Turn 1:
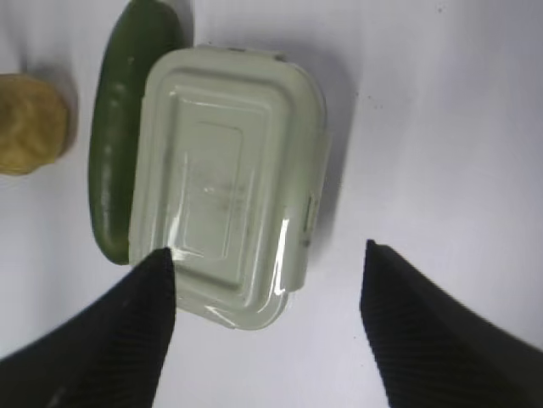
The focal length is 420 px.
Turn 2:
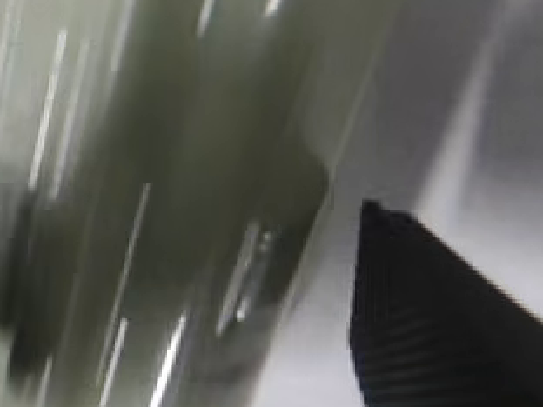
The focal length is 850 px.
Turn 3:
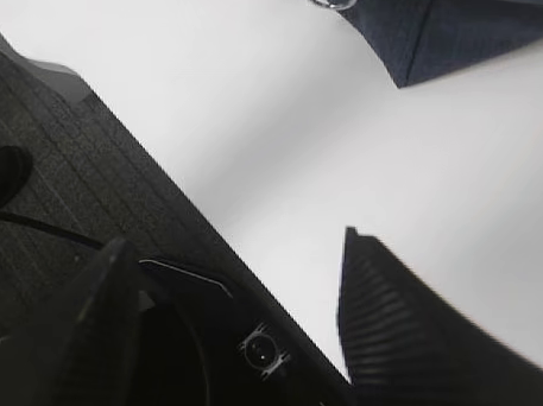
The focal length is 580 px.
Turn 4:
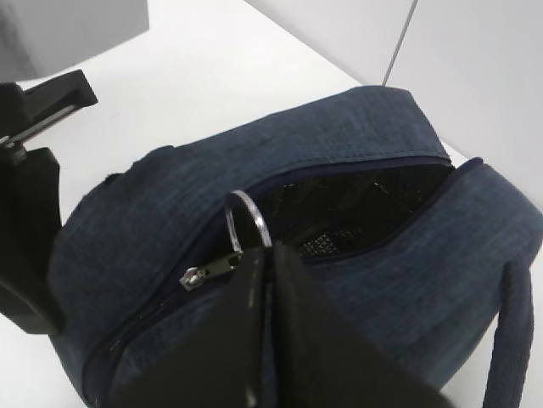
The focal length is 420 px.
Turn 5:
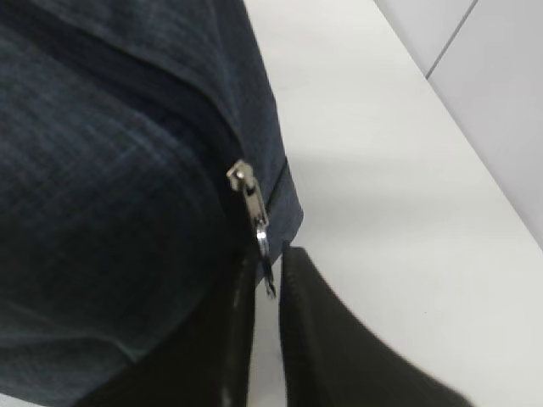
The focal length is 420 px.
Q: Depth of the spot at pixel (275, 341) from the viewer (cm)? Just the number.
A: 25.9
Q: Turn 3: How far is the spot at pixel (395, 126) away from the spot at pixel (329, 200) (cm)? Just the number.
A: 6.3
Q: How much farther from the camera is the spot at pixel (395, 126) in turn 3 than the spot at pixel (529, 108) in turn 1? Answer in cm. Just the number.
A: 15.7
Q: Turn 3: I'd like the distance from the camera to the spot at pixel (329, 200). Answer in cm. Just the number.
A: 36.7
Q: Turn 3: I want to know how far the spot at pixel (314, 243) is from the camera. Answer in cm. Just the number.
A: 36.2
